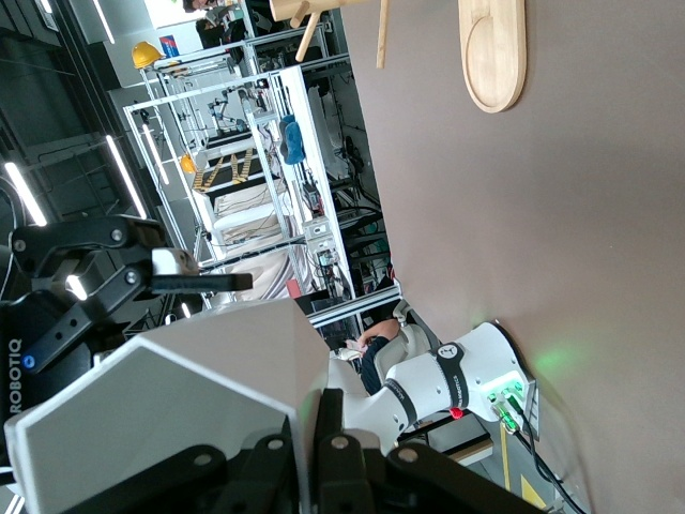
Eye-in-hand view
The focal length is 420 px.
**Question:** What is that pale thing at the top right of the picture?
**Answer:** A light wooden board with a rounded end

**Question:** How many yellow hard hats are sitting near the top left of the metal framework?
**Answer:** There is one yellow hard hat there.

**Question:** Which is closer to where the photo was taken from, the point at column 368, row 448 or the point at column 187, row 498?
**Answer:** point at column 187, row 498

**Question:** So which is further, the point at column 632, row 469 or the point at column 376, row 172?
**Answer:** point at column 376, row 172

**Question:** Would you say the point at column 531, row 217 is behind the point at column 104, row 393, depth-wise, from the camera's view?
**Answer:** Yes.

**Question:** Let me know the depth of the spot seen at column 181, row 412. [millimetres] Leave out the unit.
**Answer:** 160

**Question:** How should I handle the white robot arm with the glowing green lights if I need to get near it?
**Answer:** Make sure it is stopped first, and avoid tugging on the black cables plugged into its base.

